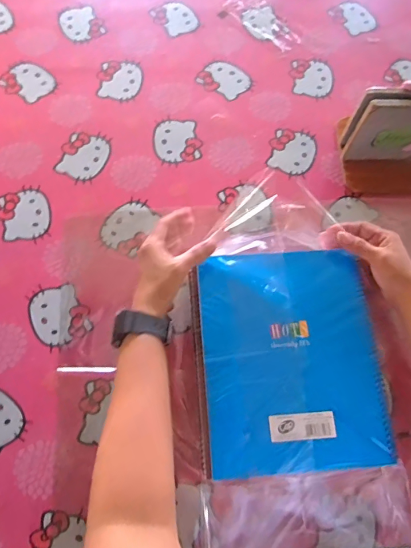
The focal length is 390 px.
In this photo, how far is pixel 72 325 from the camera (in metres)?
0.519

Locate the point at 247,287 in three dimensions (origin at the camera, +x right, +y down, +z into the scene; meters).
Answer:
(0.050, 0.016, 0.473)

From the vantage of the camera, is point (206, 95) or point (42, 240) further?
point (206, 95)

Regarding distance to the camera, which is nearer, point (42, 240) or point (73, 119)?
point (42, 240)

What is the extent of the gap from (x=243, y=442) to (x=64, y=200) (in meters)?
0.409

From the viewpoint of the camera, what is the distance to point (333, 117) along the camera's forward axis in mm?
637

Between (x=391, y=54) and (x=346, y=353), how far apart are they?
550 mm

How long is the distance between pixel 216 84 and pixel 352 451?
1.874 feet

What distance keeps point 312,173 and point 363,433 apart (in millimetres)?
370

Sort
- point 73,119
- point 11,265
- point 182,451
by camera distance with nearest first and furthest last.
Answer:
point 182,451 → point 11,265 → point 73,119

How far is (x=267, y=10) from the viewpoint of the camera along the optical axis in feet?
2.318

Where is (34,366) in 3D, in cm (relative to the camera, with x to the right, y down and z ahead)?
(-21.8, 11.8, 50.2)

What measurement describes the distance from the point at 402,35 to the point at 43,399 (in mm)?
827

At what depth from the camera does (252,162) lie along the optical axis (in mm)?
604

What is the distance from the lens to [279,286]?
0.476 meters

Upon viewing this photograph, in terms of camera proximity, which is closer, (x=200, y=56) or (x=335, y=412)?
(x=335, y=412)

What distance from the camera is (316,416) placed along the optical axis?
43.8 centimetres

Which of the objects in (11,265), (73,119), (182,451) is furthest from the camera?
(73,119)

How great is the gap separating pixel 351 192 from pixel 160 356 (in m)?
0.381

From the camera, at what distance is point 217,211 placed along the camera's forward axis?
57.8 centimetres

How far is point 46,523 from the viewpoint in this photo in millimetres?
448

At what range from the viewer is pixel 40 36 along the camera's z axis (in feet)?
2.204

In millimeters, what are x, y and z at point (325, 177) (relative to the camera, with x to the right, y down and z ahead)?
(181, -146, 597)
